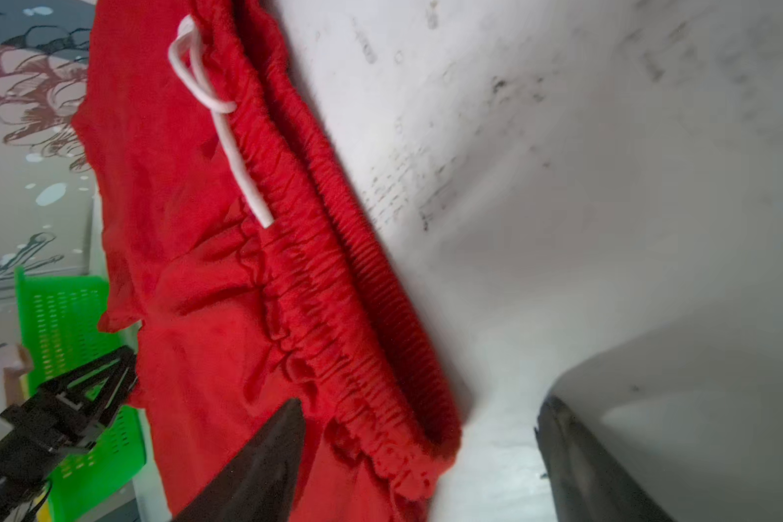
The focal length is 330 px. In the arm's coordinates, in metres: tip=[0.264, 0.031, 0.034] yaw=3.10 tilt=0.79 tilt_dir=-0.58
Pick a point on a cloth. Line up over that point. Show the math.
Cloth: at (222, 270)
Where the gripper would land: (467, 377)
Offset right in the image ≈ -0.136 m
Offset up in the image ≈ 0.019 m
Image right, in the arm's axes = (cos(yaw), sin(yaw)) = (cos(3.10), sin(3.10)) = (-0.999, 0.042)
Image up, in the arm's axes = (-sin(yaw), cos(yaw)) = (-0.042, -0.999)
Move = offset right × image right + offset up × image up = -0.136 × (-0.999, 0.042) + 0.019 × (-0.042, -0.999) = (0.135, -0.025) m
New position = tip + move = (0.264, 0.031) + (0.135, -0.025) = (0.399, 0.006) m
Distance to move = √(0.135² + (-0.025)²) = 0.137 m
Lined up already (within 0.02 m)? 0.137 ≥ 0.02, so no
